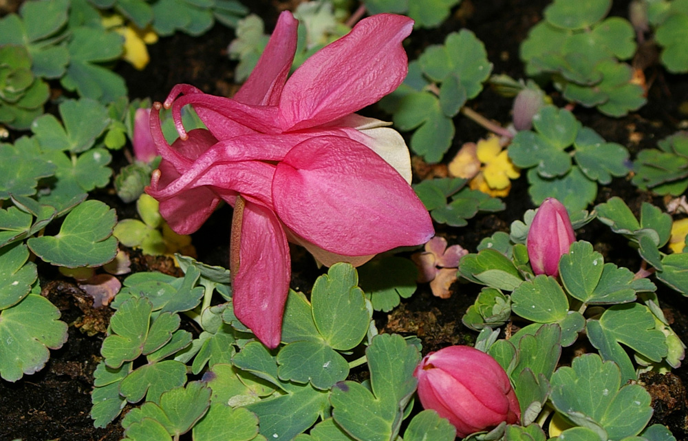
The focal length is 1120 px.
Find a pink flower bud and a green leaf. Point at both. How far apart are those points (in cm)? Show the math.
Pink flower bud: at (549, 237), depth ~ 29.3 cm
Green leaf: at (80, 238), depth ~ 30.2 cm
Difference across the image ~ 12.5 cm
Depth difference = 30.2 - 29.3 = 0.9 cm
Distance = sqrt(difference across the image**2 + depth difference**2) = sqrt(12.5**2 + 0.9**2) = 12.5 cm
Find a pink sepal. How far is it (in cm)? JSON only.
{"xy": [347, 198], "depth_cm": 26.0}
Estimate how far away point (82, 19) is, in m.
0.396
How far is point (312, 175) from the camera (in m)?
0.263
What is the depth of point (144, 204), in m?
0.335
